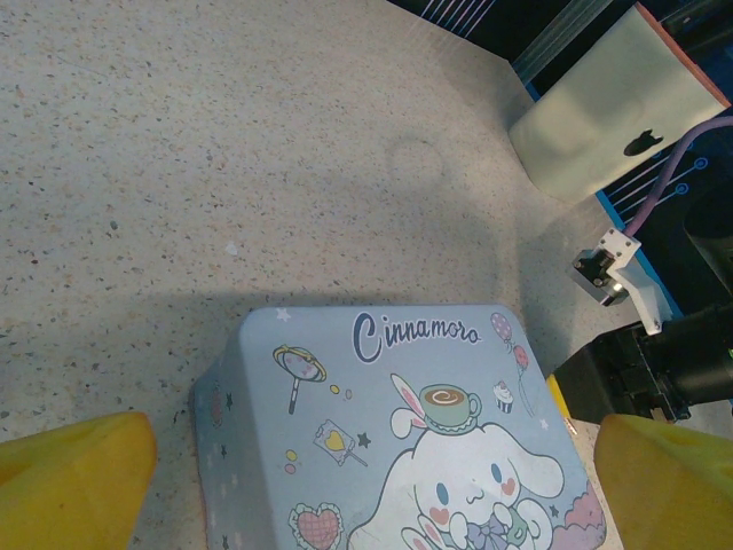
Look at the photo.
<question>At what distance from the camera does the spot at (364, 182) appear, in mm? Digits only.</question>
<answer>380</answer>
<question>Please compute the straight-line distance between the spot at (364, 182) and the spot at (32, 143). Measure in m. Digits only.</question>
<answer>0.229</answer>
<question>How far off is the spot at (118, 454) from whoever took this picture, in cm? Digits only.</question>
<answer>8.2</answer>
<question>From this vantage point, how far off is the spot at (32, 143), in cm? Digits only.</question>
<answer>23.1</answer>
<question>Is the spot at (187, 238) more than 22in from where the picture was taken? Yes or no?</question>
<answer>no</answer>
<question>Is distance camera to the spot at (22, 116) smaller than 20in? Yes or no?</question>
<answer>yes</answer>
